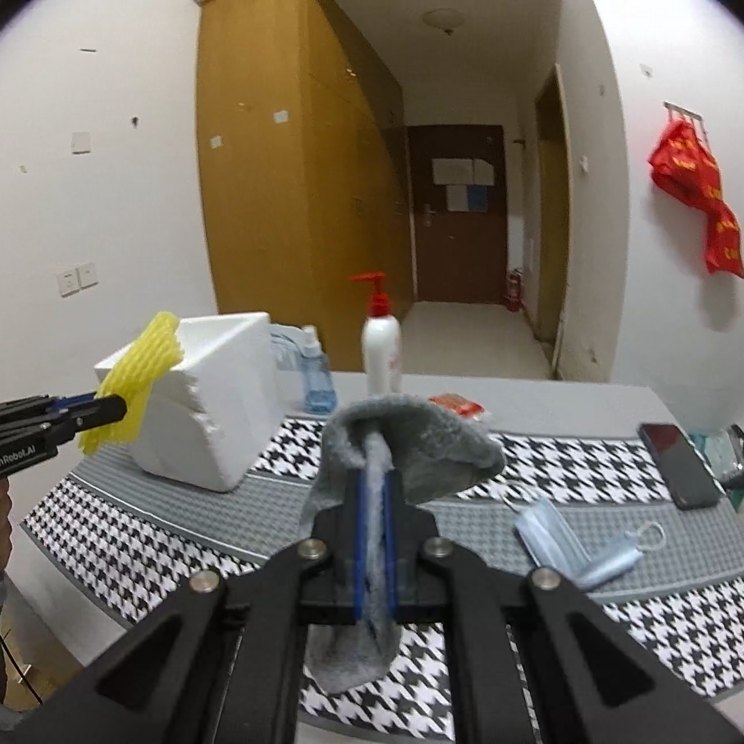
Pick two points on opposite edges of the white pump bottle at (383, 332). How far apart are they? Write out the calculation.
Physical size ≈ 4.9 cm
Edges: (361, 335), (400, 331)
Size in pixels = sqrt((400 - 361)^2 + (335 - 331)^2) = 39 px
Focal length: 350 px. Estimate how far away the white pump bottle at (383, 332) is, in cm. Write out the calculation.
Distance from the camera = focal length * physical size / size in pixels = 350 * 4.9 / 39 = 44.0 cm
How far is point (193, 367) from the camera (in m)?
0.303
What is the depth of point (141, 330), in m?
1.205
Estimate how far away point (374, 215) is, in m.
2.247
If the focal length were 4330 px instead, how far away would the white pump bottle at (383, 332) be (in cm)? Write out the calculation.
Distance from the camera = focal length * physical size / size in pixels = 4330 * 4.9 / 39 = 544.0 cm
